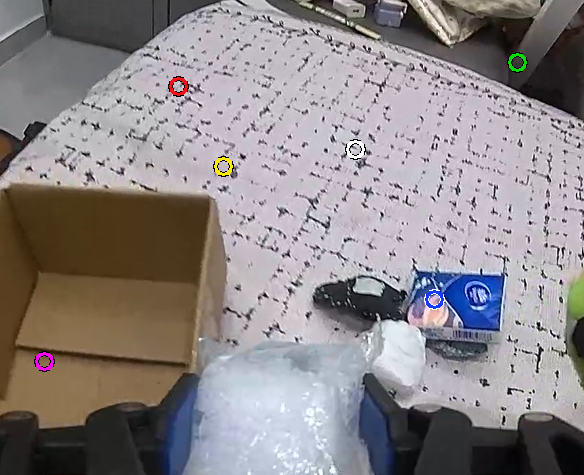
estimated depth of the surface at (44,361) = 12.9 inches
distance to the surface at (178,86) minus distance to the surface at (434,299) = 7.3 inches
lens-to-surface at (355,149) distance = 20.3 inches
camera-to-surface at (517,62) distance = 31.4 inches
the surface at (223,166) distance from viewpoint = 18.3 inches
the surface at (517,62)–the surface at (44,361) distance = 33.1 inches
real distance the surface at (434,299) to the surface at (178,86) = 14.3 inches
